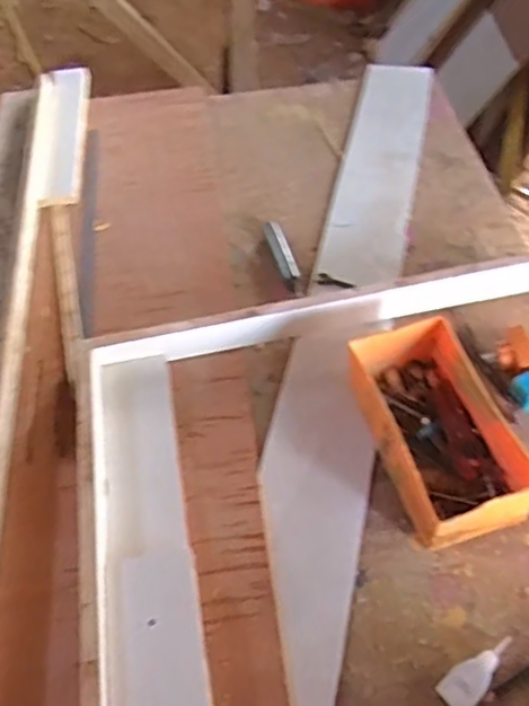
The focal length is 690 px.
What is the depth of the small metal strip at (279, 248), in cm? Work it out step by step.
Edges: (269, 221), (293, 283)
Physical size ≈ 9.6 cm
Size in the image = sqrt((293 - 269)^2 + (283 - 221)^2) = 66 px
Depth = focal length * physical size / size in the image = 690 * 9.6 / 66 = 100.4 cm
